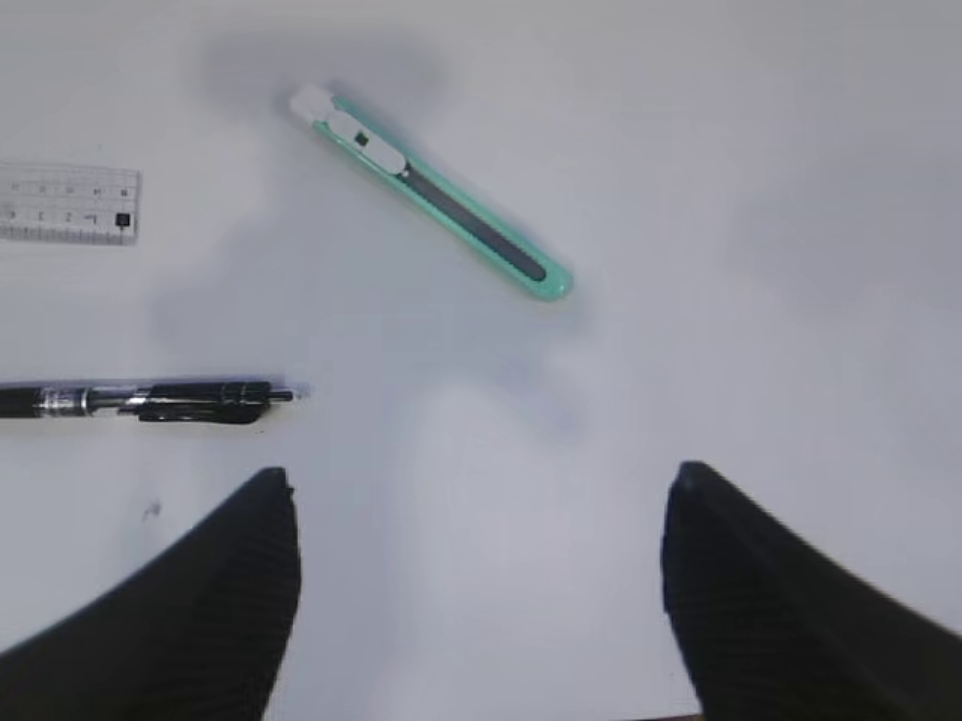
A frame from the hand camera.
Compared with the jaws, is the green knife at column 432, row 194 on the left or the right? Looks like left.
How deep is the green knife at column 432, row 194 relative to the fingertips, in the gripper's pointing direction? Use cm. Roughly 18.1 cm.
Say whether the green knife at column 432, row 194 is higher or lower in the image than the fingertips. The green knife at column 432, row 194 is higher in the image.
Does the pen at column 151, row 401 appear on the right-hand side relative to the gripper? nope
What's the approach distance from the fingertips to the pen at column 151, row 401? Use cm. 14.5 cm along the approach axis.
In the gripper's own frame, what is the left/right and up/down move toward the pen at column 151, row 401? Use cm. You'd move 11.9 cm left and 6.5 cm down.
